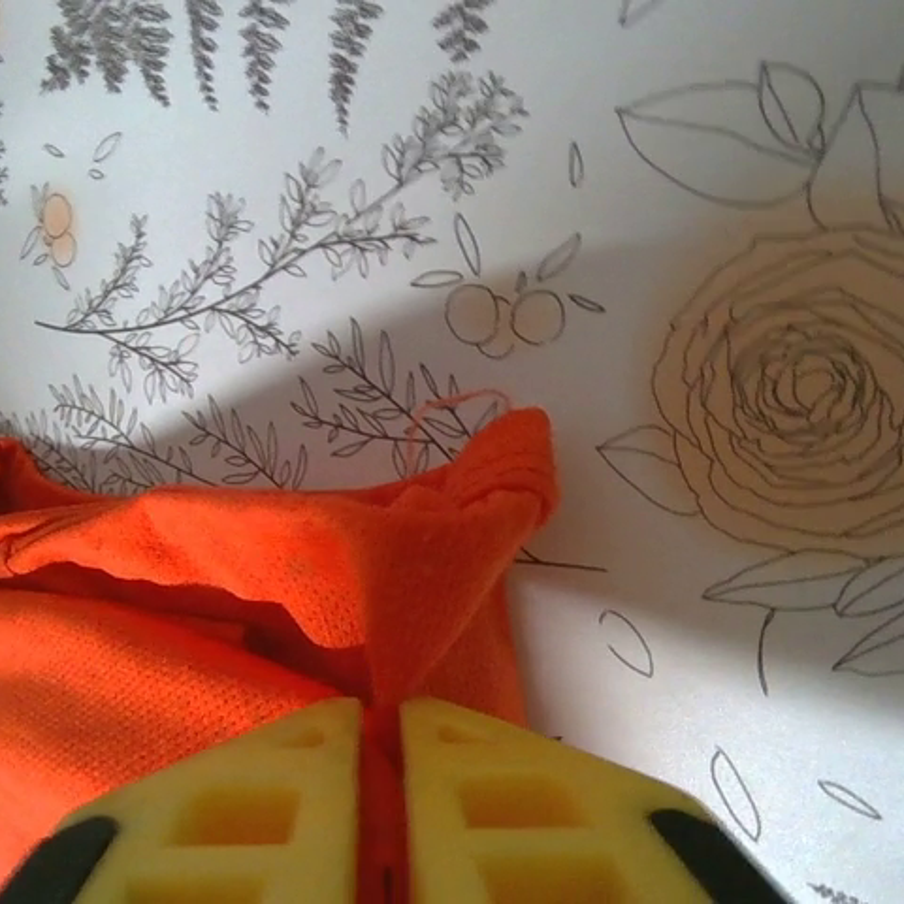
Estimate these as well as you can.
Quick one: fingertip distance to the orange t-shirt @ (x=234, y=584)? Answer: 0.040 meters
